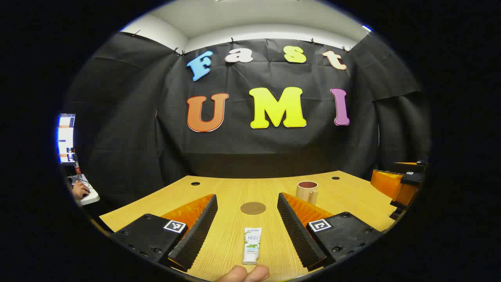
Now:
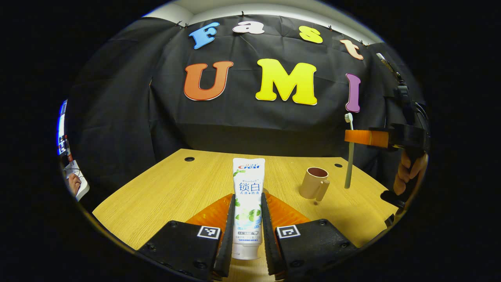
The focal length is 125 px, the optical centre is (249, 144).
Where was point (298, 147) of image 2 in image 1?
[295, 167]
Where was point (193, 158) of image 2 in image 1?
[199, 183]
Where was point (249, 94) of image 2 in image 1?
[244, 124]
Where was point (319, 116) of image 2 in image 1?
[309, 136]
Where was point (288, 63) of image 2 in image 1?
[276, 90]
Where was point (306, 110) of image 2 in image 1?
[297, 132]
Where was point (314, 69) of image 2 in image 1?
[300, 91]
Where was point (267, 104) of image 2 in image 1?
[262, 132]
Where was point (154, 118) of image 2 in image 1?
[161, 147]
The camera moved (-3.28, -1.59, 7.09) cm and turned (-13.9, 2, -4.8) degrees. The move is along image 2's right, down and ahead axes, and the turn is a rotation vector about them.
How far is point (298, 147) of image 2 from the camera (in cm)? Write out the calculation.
Same point in image 1: (295, 167)
Lens distortion: too large to triangulate
Estimated depth ≈ 66.8 cm
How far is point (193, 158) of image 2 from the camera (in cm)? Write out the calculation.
Same point in image 1: (199, 183)
Lens distortion: too large to triangulate
Estimated depth ≈ 58.2 cm
